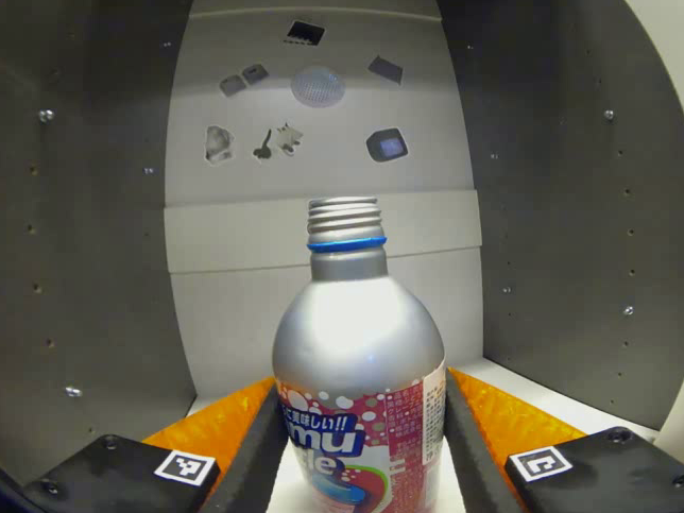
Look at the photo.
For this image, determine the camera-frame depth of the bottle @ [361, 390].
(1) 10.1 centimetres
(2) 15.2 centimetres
1
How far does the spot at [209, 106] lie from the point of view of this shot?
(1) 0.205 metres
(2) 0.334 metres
2
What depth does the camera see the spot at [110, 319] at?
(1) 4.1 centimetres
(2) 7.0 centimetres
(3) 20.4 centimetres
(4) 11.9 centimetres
3
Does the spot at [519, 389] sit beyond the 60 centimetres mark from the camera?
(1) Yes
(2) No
2
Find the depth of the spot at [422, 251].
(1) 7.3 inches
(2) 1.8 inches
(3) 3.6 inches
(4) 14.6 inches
4
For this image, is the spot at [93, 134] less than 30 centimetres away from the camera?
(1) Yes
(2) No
1
